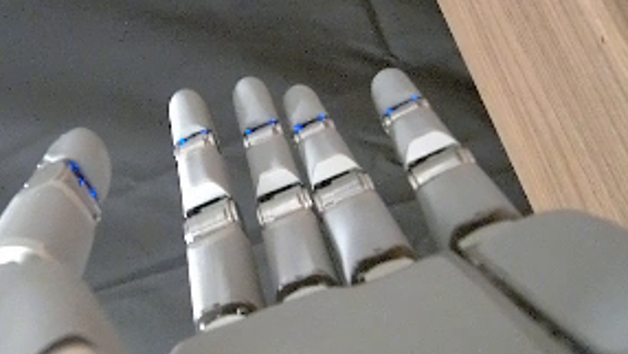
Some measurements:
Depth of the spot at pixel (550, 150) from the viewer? 36.4 centimeters
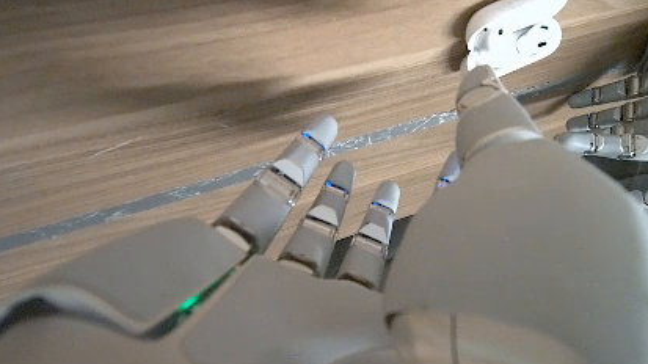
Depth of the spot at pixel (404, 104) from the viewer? 26.0 centimeters
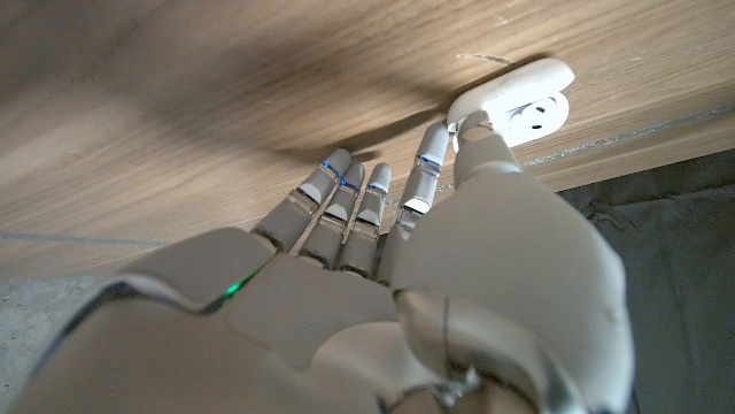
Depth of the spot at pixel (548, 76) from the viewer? 12.7 centimeters
